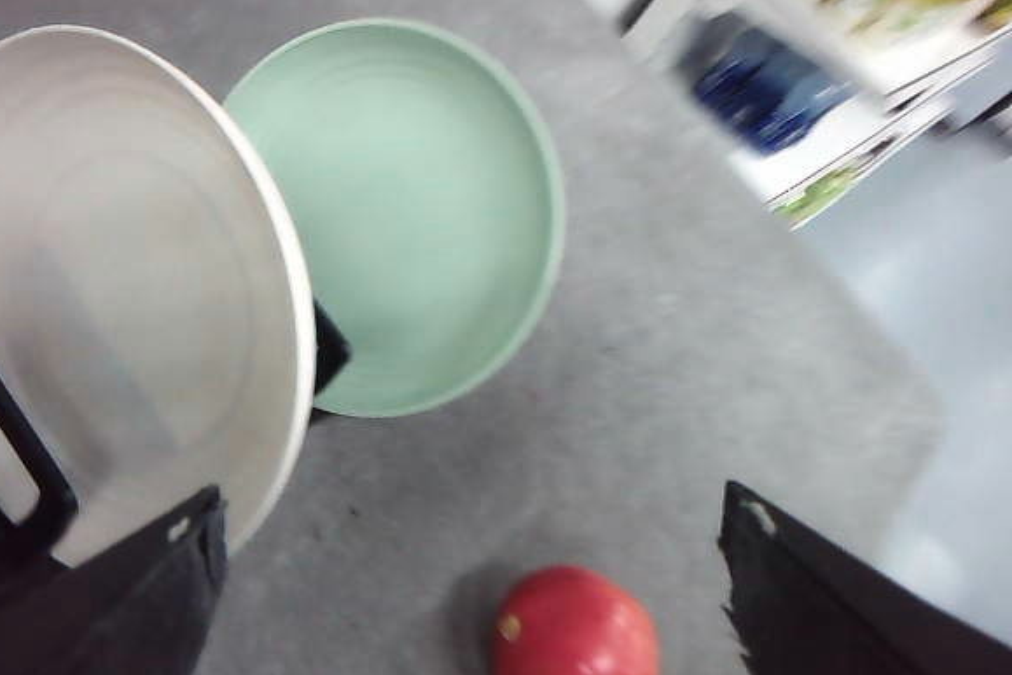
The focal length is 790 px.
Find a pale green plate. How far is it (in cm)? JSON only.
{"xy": [408, 153], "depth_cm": 43.1}
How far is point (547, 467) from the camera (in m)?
0.510
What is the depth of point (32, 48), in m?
0.292
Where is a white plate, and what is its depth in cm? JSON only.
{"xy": [100, 222], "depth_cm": 32.3}
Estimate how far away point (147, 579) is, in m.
0.096
